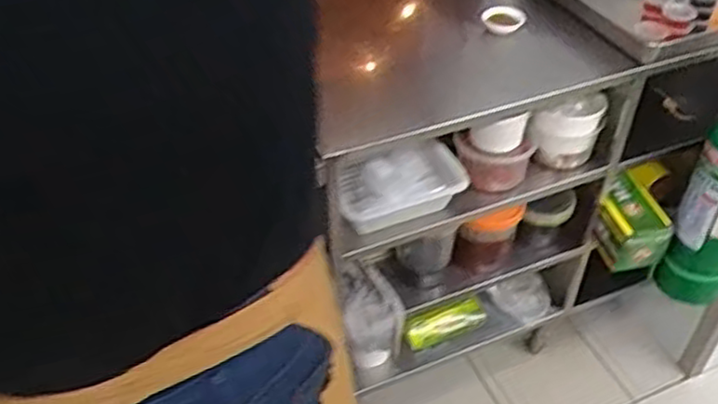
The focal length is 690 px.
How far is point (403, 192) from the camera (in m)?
1.166
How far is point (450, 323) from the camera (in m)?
1.572
